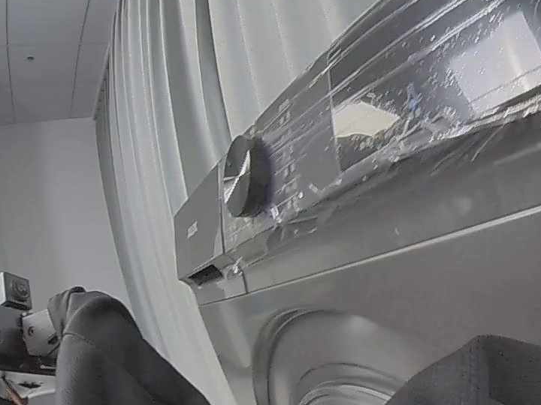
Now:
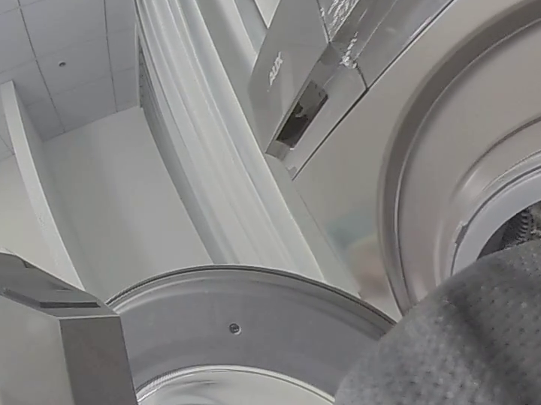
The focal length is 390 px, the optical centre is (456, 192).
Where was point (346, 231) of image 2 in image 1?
[230, 365]
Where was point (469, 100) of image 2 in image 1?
[310, 333]
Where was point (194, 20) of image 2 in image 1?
[160, 73]
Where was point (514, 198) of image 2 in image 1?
[335, 403]
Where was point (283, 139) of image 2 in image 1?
[194, 279]
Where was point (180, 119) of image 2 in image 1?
[127, 157]
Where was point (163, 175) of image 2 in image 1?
[99, 198]
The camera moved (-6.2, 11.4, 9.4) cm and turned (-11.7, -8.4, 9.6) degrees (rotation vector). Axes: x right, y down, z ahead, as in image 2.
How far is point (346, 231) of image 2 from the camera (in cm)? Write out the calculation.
Match in image 1: (230, 365)
Lens distortion: too large to triangulate
Depth ≈ 37.2 cm
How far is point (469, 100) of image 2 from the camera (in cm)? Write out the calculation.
Match in image 1: (310, 333)
Lens distortion: too large to triangulate
Depth ≈ 21.5 cm
